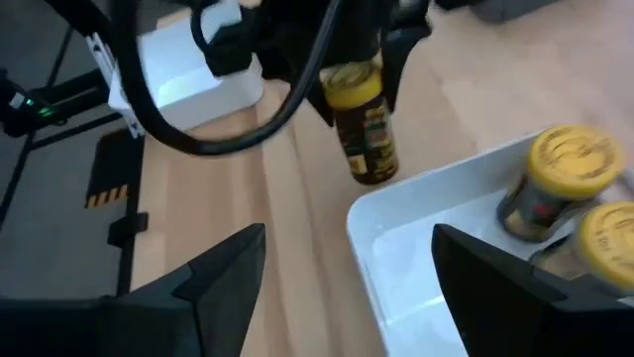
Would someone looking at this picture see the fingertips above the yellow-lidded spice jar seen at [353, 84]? No.
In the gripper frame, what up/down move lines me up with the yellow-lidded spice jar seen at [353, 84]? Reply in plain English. In the gripper's own frame, the vertical correction needed to align with the yellow-lidded spice jar seen at [353, 84] is 3.9 cm up.
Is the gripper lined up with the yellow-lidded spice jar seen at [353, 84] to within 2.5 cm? no
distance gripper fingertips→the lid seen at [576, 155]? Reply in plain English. From the end effector fingertips to the lid seen at [576, 155] it is 17.8 cm.
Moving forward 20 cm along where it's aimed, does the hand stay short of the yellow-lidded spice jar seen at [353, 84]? no
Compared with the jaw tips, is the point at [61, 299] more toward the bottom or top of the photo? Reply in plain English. The point at [61, 299] is nearer the bottom of the photo than the jaw tips.
